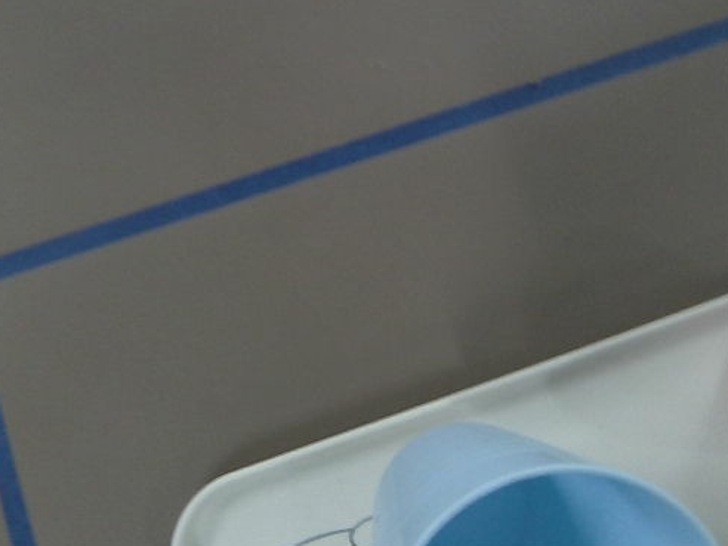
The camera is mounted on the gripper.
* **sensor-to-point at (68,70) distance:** 29.9 centimetres
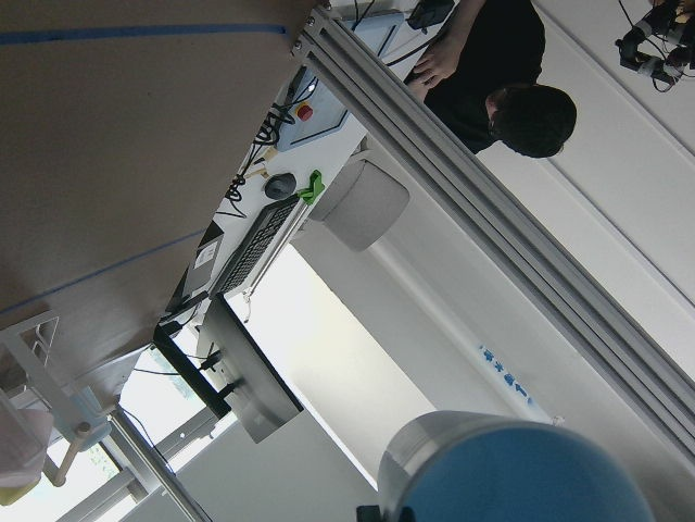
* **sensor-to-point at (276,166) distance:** 115.2 centimetres
